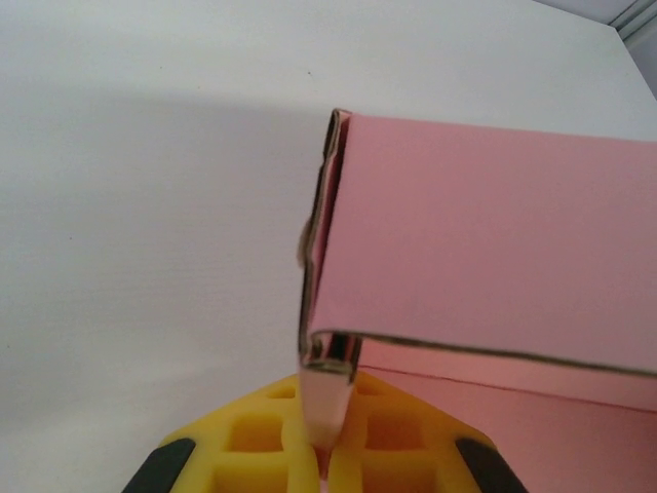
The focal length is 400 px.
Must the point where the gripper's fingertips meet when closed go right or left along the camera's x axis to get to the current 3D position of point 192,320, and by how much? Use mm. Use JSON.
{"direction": "left", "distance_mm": 66}

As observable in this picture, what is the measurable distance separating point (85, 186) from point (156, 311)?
71 mm

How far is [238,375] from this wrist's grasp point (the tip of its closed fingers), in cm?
11.2

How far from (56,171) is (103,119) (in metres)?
0.038

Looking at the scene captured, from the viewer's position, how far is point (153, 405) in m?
0.173

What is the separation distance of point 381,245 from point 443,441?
3.3 cm

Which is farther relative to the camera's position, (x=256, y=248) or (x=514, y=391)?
(x=256, y=248)

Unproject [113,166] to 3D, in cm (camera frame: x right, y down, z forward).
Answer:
(-10.8, -4.1, 20.4)

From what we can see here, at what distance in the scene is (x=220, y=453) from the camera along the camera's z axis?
2.35 inches

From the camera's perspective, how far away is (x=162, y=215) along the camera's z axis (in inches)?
8.11

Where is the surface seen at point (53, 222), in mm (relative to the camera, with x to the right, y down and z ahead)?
(-125, -11, 183)

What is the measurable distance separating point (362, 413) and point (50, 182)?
0.190m

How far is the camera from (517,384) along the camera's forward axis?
0.140m

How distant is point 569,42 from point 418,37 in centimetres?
27.7

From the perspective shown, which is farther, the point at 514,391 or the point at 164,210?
the point at 164,210

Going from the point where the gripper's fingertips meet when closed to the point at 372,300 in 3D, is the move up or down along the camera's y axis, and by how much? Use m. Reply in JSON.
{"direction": "up", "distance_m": 0.028}

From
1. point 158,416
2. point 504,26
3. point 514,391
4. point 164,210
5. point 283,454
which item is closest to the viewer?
point 283,454

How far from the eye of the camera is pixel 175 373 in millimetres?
181

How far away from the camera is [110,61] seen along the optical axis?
0.226 meters

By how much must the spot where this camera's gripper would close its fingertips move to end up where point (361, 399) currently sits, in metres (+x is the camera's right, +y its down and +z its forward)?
(0.005, -0.005, -0.016)

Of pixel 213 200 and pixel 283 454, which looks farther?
pixel 213 200

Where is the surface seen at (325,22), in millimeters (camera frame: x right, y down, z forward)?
(1, -180, 321)

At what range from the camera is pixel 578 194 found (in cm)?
6.6

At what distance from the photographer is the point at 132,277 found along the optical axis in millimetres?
189

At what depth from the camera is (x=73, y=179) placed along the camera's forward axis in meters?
0.194

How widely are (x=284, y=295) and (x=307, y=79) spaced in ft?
0.530

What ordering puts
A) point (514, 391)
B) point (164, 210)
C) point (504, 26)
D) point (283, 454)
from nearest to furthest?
point (283, 454)
point (514, 391)
point (164, 210)
point (504, 26)
